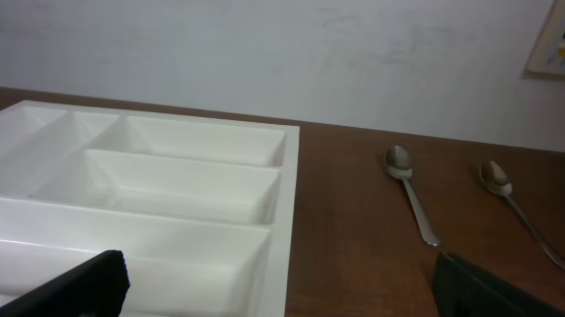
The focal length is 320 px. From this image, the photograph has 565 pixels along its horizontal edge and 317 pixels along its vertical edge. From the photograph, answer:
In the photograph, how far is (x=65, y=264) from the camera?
300 millimetres

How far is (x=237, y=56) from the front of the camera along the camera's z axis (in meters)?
0.594

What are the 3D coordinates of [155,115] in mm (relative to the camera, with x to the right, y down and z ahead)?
(-193, -65, 479)

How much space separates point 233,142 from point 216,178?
102 mm

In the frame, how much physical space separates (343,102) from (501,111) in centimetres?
28.6

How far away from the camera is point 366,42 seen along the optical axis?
1.830 ft

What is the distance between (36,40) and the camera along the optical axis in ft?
2.037

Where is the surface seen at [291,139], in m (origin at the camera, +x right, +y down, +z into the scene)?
(0.012, -0.027, 0.443)

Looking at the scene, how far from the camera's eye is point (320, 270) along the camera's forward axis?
31.7cm

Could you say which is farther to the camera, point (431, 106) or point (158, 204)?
point (431, 106)

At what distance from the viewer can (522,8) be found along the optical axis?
50.7 centimetres

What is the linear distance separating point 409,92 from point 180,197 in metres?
0.442

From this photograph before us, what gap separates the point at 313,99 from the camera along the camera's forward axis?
61.6cm

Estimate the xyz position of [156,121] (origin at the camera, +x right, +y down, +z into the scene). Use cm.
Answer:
(-18.8, -5.5, 47.0)

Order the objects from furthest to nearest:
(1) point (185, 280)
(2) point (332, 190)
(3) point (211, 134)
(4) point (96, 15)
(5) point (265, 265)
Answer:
(4) point (96, 15) → (3) point (211, 134) → (2) point (332, 190) → (1) point (185, 280) → (5) point (265, 265)

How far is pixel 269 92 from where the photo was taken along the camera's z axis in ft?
2.029

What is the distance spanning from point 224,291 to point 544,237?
37.5 cm

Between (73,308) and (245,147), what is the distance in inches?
16.18

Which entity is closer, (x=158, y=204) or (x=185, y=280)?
(x=185, y=280)

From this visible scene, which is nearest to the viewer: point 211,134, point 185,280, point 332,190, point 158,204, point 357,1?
point 185,280

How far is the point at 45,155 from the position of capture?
1.338 feet

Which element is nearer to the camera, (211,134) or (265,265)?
(265,265)

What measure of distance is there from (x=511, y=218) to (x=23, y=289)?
53.7 centimetres
